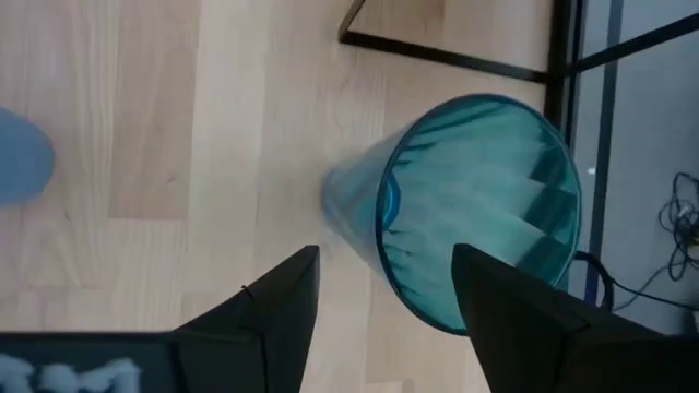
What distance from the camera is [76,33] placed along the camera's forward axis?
220mm

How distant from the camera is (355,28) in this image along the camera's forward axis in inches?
10.75

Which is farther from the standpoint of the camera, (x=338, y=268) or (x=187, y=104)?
(x=338, y=268)

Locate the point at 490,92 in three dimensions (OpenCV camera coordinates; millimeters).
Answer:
(125, -95, 315)

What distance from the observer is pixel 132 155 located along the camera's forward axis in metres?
0.232

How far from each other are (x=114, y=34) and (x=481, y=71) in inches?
11.03

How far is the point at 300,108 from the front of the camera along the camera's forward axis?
0.264 m

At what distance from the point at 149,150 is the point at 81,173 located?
4.2 cm

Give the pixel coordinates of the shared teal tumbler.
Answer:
[481, 207]

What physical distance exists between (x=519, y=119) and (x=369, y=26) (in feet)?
0.595

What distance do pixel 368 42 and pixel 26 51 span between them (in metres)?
0.223

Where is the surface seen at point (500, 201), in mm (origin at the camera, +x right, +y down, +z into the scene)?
(70, 1, 164)

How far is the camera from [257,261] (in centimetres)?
25.9

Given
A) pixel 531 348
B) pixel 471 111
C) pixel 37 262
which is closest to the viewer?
pixel 531 348

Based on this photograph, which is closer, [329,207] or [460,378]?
[329,207]

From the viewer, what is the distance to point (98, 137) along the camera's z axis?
226mm

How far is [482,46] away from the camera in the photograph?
12.12 inches

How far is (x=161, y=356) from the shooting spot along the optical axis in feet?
0.115
